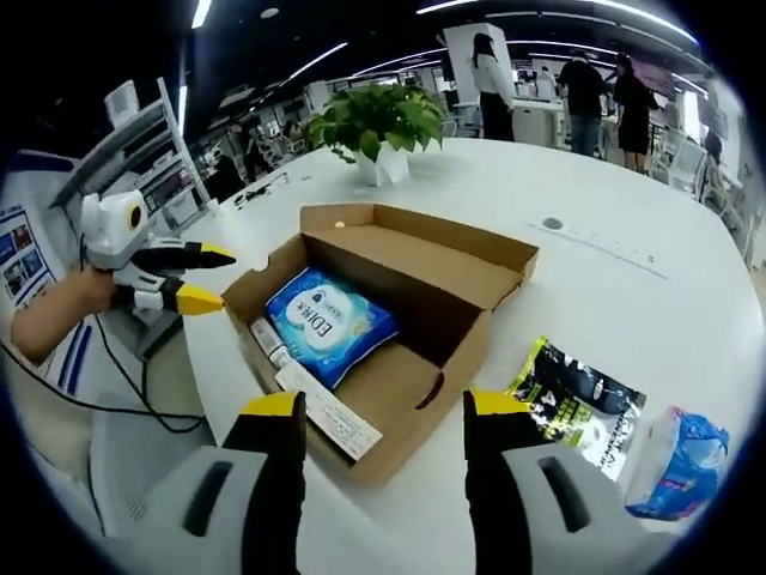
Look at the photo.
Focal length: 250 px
**Question:** is the blue-white tissue pack @ column 330, row 328 over 2 inches wide
Yes or no?
**Answer:** yes

**Question:** Work out whether the blue-white tissue pack @ column 330, row 328 or the potted plant @ column 376, row 122 is the more distant one.
**Answer:** the potted plant

**Question:** How far does the box @ column 387, row 260 lie from the point of view of this shot?
**Answer:** 10.6 inches

